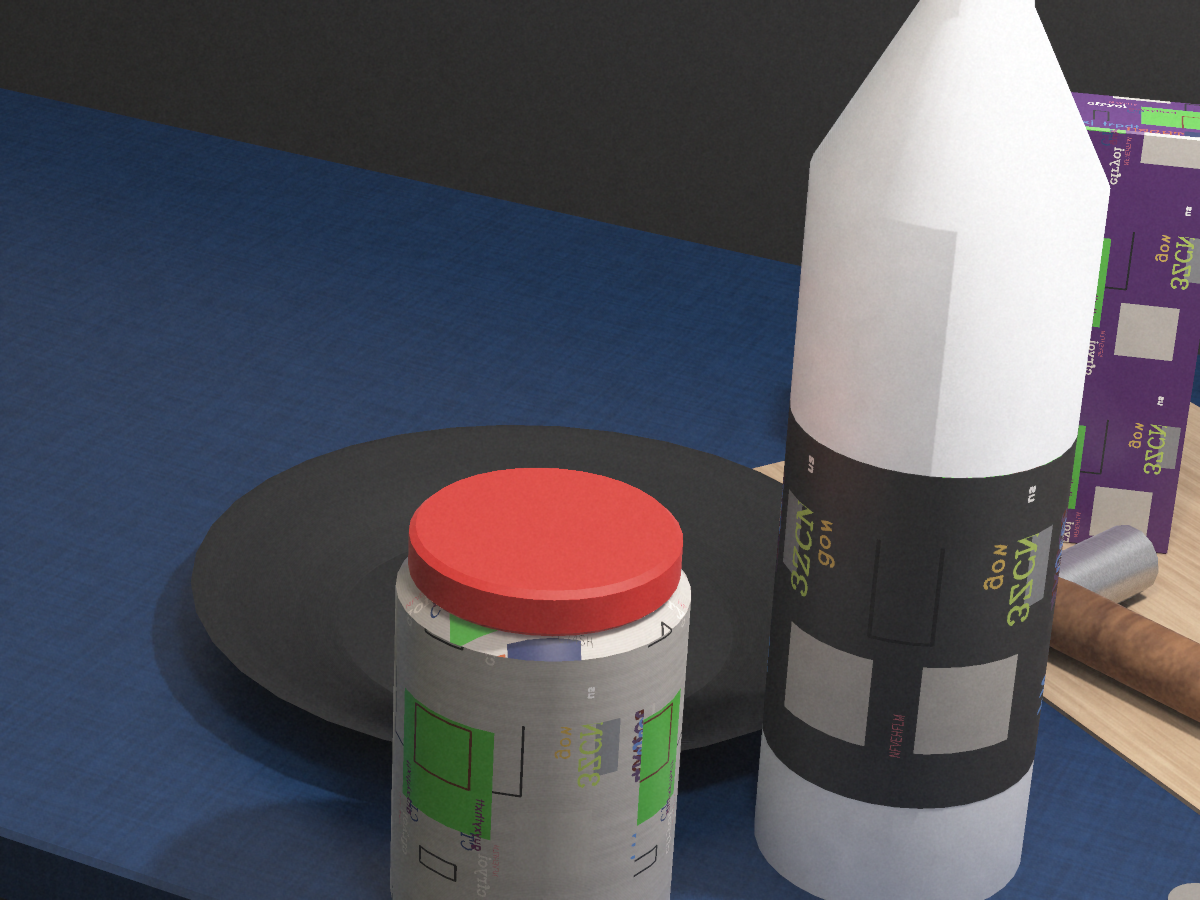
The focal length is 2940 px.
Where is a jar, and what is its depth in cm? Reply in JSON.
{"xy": [538, 691], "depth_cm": 84.0}
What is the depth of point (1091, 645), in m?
1.054
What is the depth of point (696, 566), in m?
1.117
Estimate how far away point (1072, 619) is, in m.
1.060
